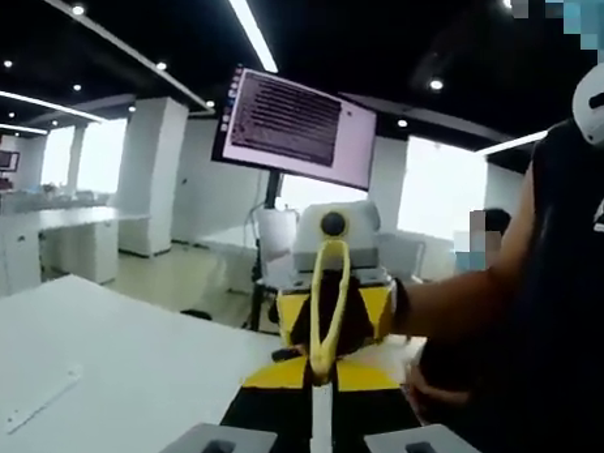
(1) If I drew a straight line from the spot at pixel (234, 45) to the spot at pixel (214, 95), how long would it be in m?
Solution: 1.73 meters
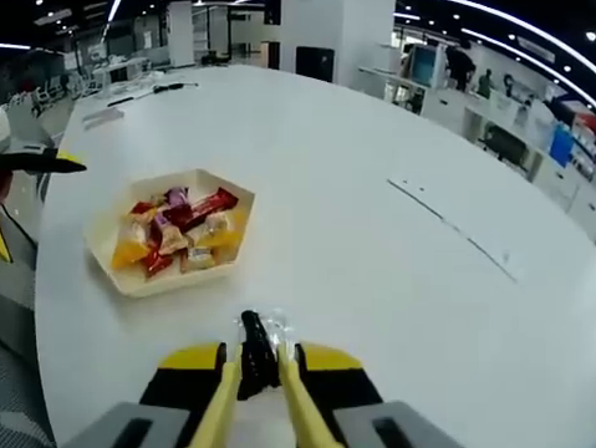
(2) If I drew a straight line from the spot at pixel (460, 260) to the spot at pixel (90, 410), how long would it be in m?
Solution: 0.46 meters
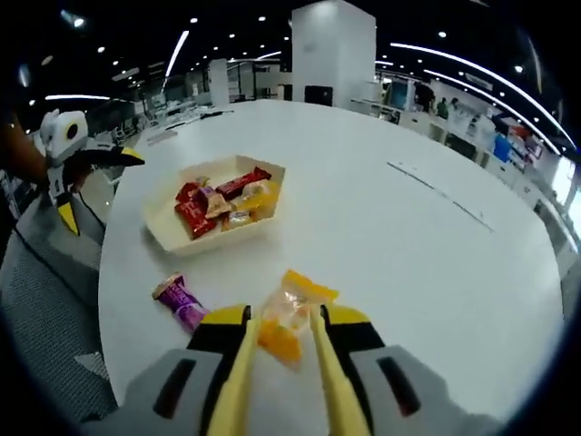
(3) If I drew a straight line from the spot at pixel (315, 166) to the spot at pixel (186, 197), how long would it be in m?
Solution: 0.24 meters
